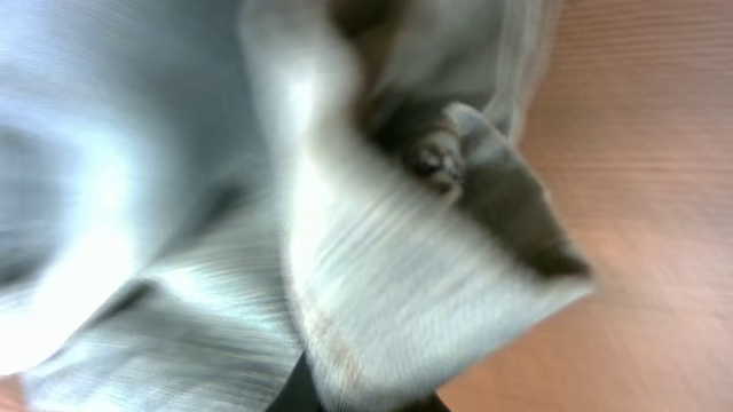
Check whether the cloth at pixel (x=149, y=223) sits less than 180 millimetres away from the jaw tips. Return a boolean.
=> True
